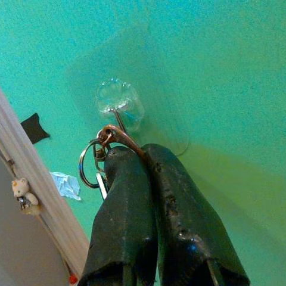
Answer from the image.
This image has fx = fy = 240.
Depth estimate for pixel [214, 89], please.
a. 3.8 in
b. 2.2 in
a.
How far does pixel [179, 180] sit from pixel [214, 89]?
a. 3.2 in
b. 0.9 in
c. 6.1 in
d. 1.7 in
d.
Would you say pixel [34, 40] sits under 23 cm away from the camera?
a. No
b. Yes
b.
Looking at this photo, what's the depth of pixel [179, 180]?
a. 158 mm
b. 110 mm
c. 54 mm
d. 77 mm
d.
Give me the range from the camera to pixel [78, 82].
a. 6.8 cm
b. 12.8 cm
b.
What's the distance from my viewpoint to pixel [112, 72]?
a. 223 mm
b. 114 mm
b.
